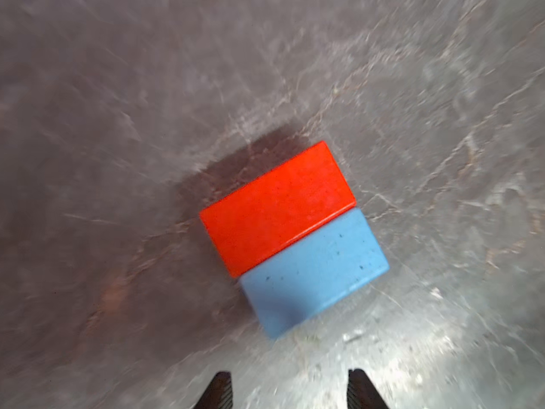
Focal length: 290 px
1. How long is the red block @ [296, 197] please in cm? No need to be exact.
6 cm
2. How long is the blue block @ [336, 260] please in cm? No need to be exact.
6 cm
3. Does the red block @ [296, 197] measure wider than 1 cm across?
yes
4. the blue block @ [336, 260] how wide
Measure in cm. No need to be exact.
3 cm
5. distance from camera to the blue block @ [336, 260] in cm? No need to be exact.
12 cm
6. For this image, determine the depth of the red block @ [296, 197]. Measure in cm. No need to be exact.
12 cm
